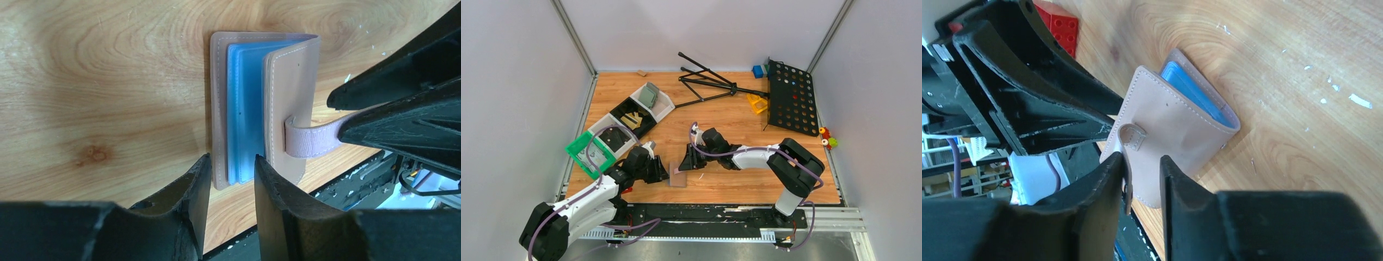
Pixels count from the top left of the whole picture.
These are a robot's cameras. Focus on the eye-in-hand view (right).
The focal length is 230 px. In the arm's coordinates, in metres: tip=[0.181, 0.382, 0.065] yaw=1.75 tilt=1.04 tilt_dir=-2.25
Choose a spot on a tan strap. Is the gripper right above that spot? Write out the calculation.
Tan strap: pixel (1130, 135)
Spot straight below the gripper: (1140, 157)
Gap right in the image ≈ -0.020 m
Gap up in the image ≈ 0.011 m
Image right, in the arm's axes = (cos(yaw), sin(yaw)) = (cos(1.75), sin(1.75)) = (-0.178, 0.984)
Image up, in the arm's axes = (-sin(yaw), cos(yaw)) = (-0.984, -0.178)
Move = gap right × image right + gap up × image up = -0.020 × (-0.178, 0.984) + 0.011 × (-0.984, -0.178) = (-0.007, -0.022) m
New position = tip + move = (0.181, 0.382) + (-0.007, -0.022) = (0.174, 0.360) m
Distance to move = √((-0.007)² + (-0.022)²) = 0.023 m
Lined up (within 0.02 m)? 0.023 ≥ 0.02, so no
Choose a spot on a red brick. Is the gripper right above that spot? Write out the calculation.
Red brick: pixel (1055, 24)
Spot straight below the gripper: (1140, 157)
Gap right in the image ≈ -0.176 m
Gap up in the image ≈ 0.120 m
Image right, in the arm's axes = (cos(yaw), sin(yaw)) = (cos(1.75), sin(1.75)) = (-0.178, 0.984)
Image up, in the arm's axes = (-sin(yaw), cos(yaw)) = (-0.984, -0.178)
Move = gap right × image right + gap up × image up = -0.176 × (-0.178, 0.984) + 0.120 × (-0.984, -0.178) = (-0.087, -0.195) m
New position = tip + move = (0.181, 0.382) + (-0.087, -0.195) = (0.094, 0.187) m
Distance to move = √((-0.087)² + (-0.195)²) = 0.214 m
Lined up (within 0.02 m)? 0.214 ≥ 0.02, so no
